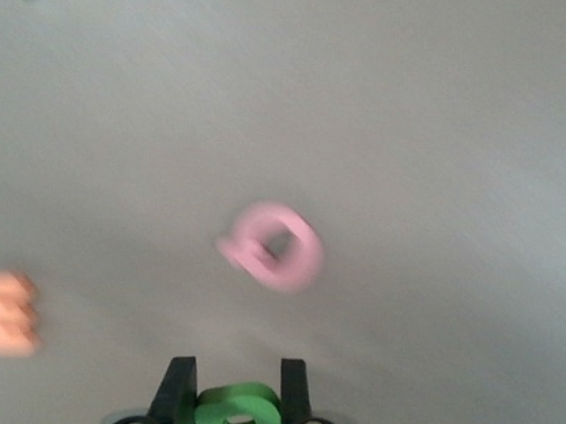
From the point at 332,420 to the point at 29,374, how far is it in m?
0.140

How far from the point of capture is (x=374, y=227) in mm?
227

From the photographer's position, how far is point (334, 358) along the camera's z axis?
0.770 feet

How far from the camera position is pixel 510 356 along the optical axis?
233 mm

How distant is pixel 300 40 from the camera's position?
0.218 m

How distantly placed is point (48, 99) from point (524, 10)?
20.2cm

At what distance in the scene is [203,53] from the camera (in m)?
0.219

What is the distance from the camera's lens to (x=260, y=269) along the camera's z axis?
22.1cm

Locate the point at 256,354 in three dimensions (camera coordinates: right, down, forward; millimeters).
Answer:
(-12, 63, 235)

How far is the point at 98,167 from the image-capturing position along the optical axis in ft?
0.740

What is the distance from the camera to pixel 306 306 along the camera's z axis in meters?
0.232

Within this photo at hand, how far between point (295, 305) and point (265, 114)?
3.28 inches

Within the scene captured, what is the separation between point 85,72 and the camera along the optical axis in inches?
8.69

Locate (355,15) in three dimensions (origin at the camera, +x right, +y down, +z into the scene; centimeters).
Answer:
(3.0, -8.1, 21.6)

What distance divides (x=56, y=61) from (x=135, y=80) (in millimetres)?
35

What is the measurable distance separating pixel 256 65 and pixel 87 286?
0.121 meters

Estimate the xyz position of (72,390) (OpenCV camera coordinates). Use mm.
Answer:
(-96, 82, 239)

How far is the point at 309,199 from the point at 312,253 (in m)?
0.023
